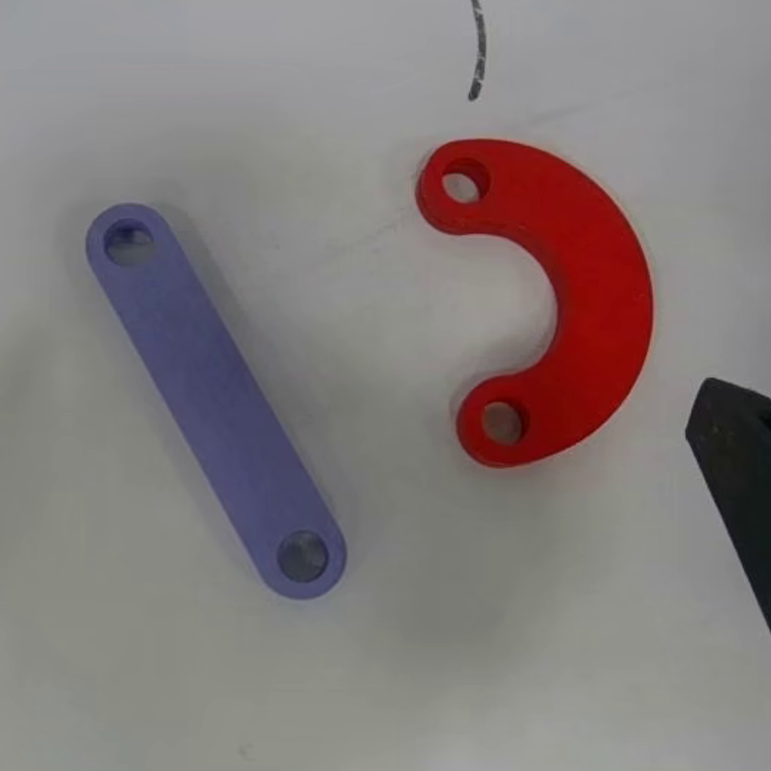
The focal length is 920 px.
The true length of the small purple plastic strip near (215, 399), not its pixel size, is 9 cm.
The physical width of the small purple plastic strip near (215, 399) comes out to 2 cm.
